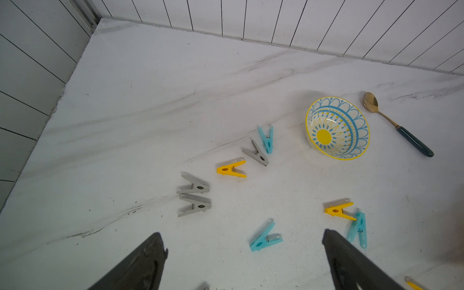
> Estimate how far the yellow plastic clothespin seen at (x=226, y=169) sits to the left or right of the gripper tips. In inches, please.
0.9 in left.
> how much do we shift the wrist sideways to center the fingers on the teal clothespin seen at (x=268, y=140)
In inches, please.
2.3 in right.
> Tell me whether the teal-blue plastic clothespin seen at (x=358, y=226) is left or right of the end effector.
Right.
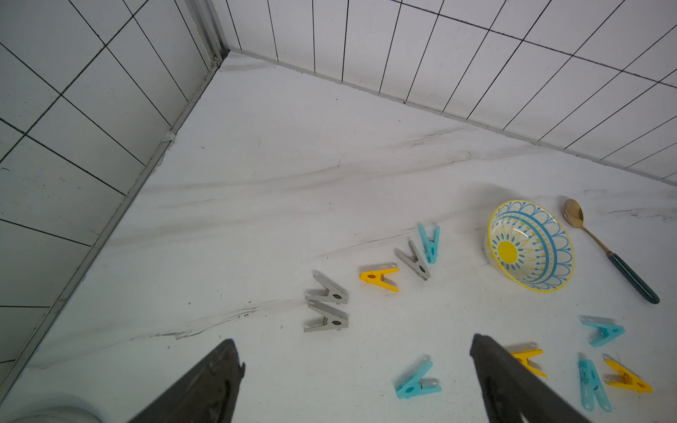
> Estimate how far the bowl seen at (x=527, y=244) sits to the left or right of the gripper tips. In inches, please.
10.8 in right.
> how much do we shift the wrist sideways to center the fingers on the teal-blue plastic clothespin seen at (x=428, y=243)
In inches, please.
4.7 in right.
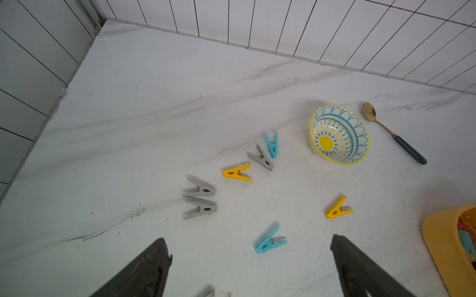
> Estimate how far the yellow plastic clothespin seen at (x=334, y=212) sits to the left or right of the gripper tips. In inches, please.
6.8 in right.
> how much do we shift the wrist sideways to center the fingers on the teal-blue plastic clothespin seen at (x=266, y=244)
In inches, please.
1.4 in right.
